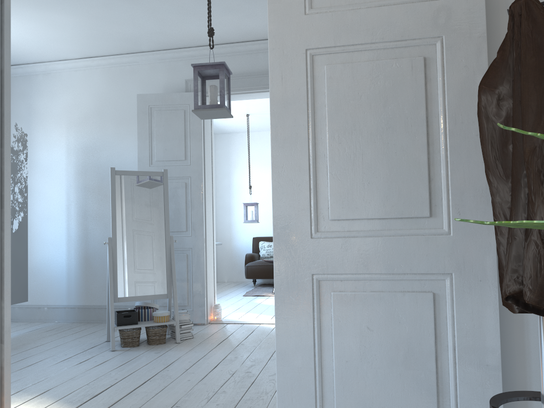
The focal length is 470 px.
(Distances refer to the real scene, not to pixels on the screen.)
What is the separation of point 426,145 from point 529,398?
0.74 m

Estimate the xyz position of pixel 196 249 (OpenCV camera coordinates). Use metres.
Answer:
(-0.75, 0.37, 4.71)

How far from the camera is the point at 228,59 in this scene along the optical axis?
4.83 m

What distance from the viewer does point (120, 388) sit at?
2802 mm

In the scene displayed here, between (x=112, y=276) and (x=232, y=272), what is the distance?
501 cm

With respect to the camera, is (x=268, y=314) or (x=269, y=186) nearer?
(x=268, y=314)

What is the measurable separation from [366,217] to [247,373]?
6.41 feet

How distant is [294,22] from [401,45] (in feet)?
1.14

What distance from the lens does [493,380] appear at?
137 centimetres

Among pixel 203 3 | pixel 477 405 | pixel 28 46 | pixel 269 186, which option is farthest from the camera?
pixel 269 186

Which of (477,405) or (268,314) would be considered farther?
(268,314)

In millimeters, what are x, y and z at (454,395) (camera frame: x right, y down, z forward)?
(538, 539, 1388)

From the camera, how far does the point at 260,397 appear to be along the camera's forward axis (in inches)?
102

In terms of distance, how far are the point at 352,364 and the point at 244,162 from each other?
7.60 m

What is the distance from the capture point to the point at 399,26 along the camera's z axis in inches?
57.3

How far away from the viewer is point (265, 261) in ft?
23.2

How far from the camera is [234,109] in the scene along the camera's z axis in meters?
7.26

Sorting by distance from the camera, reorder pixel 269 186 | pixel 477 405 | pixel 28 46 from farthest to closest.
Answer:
pixel 269 186 > pixel 28 46 > pixel 477 405

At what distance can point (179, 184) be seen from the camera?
4742 millimetres

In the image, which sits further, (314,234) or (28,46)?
(28,46)

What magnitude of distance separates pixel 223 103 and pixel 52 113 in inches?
119

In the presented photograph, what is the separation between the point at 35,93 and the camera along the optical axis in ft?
17.2

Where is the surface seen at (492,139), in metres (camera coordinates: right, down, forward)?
(0.52, -0.17, 1.12)
